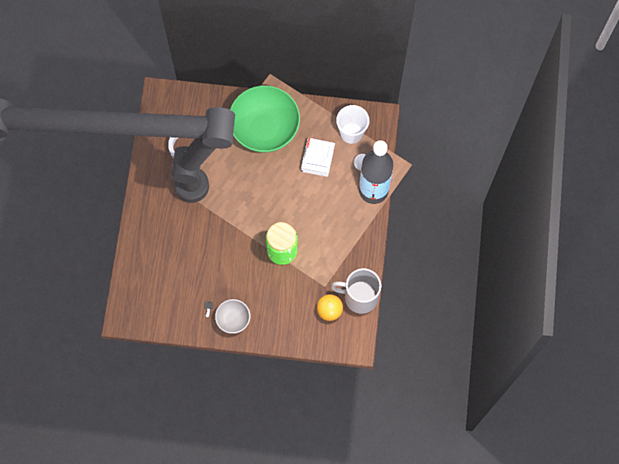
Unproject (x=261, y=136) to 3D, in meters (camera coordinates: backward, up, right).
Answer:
(-3.250, 0.247, -0.125)

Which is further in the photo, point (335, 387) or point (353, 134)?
point (335, 387)

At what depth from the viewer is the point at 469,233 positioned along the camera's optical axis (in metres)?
3.94

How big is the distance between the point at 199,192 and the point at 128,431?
0.94 metres

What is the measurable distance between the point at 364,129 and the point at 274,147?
234 mm

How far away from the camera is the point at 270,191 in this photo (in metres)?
3.21

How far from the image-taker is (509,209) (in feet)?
10.79

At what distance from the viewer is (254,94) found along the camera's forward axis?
3.25 meters

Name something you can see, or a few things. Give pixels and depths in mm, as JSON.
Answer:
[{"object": "box", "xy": [317, 157], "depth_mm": 3204}, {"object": "bowl", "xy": [232, 316], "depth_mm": 3107}]

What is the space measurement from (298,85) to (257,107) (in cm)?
62.5

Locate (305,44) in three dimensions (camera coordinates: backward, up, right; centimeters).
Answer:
(-359.3, 53.5, -1.2)

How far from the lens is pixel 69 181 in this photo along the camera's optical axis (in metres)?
3.98

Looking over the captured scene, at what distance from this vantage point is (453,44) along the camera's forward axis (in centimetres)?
413.0

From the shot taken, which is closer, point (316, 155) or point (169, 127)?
point (169, 127)

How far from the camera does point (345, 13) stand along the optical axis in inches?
133.29

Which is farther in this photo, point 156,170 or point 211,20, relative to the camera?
point 211,20

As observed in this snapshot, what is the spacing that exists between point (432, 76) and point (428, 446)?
1201 millimetres

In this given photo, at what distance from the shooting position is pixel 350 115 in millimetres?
3224
